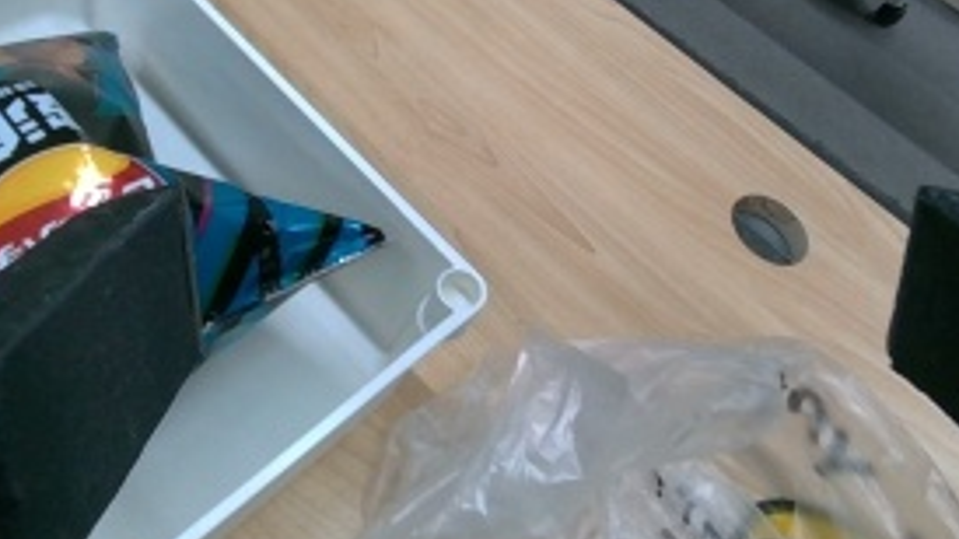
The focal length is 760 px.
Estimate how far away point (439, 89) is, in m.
0.446
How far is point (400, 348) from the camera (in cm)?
31.7
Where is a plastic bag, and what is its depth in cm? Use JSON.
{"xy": [645, 463], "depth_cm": 25.4}
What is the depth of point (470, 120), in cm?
43.8
